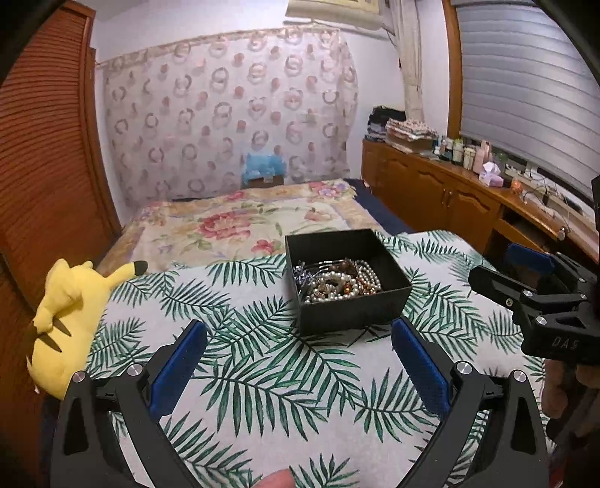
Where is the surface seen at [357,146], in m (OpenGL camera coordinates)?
(0.573, 1.079, -2.069)

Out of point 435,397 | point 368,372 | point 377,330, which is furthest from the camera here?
point 377,330

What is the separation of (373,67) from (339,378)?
2451 millimetres

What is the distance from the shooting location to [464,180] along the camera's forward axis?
41.56 inches

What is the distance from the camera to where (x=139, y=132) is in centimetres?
143.0

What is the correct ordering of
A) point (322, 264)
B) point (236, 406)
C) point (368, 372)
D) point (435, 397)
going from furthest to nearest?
1. point (322, 264)
2. point (368, 372)
3. point (236, 406)
4. point (435, 397)

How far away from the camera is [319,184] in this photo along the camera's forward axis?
1.453 metres

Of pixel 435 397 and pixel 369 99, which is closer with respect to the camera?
pixel 435 397

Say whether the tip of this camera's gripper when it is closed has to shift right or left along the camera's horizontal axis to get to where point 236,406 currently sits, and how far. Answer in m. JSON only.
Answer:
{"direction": "left", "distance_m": 0.060}

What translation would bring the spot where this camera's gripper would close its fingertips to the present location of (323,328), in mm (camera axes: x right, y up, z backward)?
(27, -46, -115)

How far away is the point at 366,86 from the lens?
169.8 centimetres

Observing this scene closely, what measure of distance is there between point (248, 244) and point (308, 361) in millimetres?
738

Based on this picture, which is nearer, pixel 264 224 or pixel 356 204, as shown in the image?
pixel 264 224

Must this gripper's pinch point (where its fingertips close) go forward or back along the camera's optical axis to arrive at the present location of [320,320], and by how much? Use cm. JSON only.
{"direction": "forward", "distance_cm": 10.3}

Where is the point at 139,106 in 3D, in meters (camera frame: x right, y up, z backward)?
(-1.364, 1.275, -1.297)

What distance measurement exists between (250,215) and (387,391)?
1.065 metres

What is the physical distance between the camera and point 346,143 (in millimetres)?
1971

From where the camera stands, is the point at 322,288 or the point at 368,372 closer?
the point at 368,372

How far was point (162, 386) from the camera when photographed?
0.202 ft

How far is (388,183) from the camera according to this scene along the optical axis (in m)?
1.814

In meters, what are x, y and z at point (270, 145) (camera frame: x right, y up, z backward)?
(-0.259, 0.980, -1.883)

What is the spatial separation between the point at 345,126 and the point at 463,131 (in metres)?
1.084

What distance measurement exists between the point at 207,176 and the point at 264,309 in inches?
75.94

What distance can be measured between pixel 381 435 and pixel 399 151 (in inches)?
73.95

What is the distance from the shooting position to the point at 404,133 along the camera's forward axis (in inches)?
56.53

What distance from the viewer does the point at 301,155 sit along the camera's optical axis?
1.974 metres

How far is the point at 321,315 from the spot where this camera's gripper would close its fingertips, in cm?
10.4
